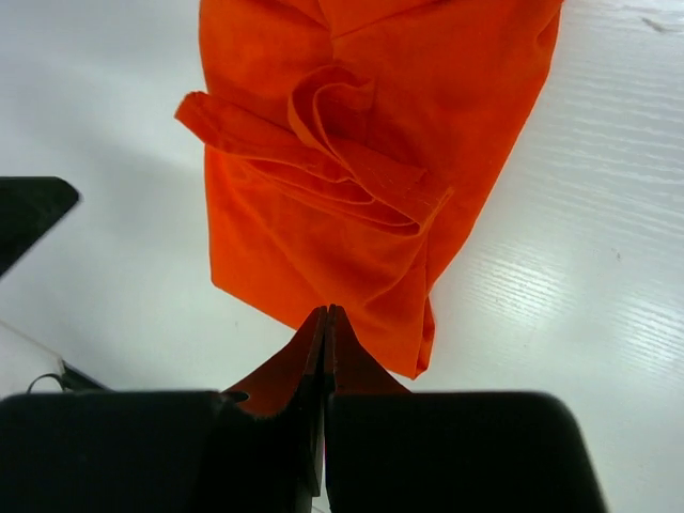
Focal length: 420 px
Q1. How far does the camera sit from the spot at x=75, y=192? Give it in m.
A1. 0.199m

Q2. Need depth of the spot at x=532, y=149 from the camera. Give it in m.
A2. 0.220m

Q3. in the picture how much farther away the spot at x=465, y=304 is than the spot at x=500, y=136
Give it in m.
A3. 0.054m

